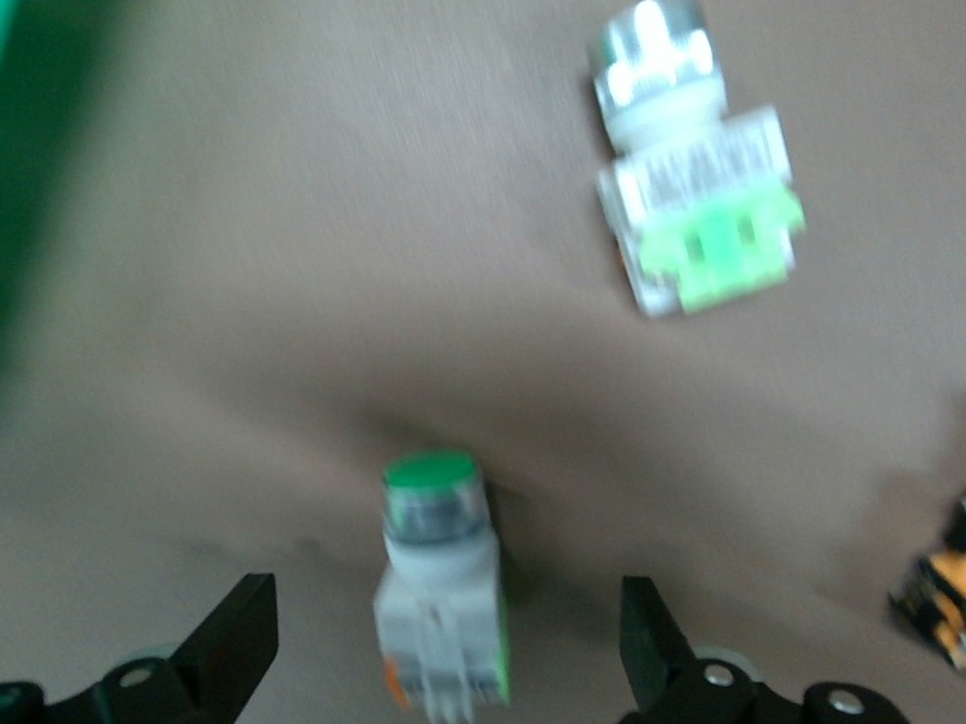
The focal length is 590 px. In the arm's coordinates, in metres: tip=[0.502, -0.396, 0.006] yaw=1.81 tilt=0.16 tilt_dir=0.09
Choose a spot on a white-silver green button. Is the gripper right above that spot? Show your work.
White-silver green button: at (438, 581)
Where the gripper would land: (451, 589)
Error right in the picture ~ -0.001 m
Error up in the picture ~ 0.014 m
Picture right, in the arm's axes = (cos(yaw), sin(yaw)) = (cos(1.81), sin(1.81)) = (-0.237, 0.972)
Picture up, in the arm's axes = (-sin(yaw), cos(yaw)) = (-0.972, -0.237)
Move = error right * picture right + error up * picture up = -0.001 * (-0.237, 0.972) + 0.014 * (-0.972, -0.237) = (-0.013, -0.004) m
Target = tip + move = (0.502, -0.396) + (-0.013, -0.004) = (0.489, -0.400) m
Length of the move = sqrt((-0.013)**2 + (-0.004)**2) = 0.014 m
Lined up (within 0.02 m)? 0.014 < 0.02, so yes
